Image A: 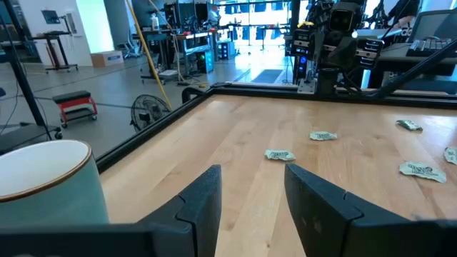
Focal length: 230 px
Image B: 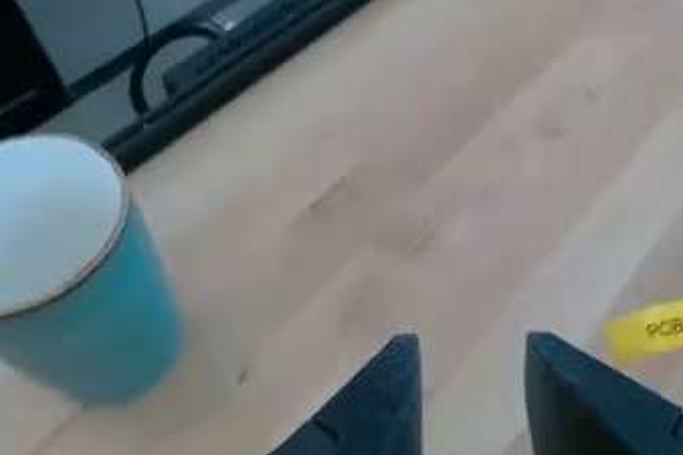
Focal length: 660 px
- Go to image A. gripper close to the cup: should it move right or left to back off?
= right
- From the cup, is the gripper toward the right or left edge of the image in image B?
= right
